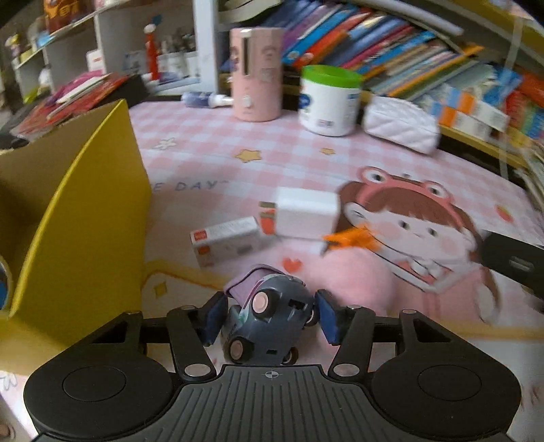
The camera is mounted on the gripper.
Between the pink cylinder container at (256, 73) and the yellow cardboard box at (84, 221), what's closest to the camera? The yellow cardboard box.
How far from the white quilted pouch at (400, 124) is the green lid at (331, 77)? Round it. 0.13 m.
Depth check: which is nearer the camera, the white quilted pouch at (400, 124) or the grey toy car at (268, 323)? The grey toy car.
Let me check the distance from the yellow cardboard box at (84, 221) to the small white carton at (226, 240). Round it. 0.11 m.
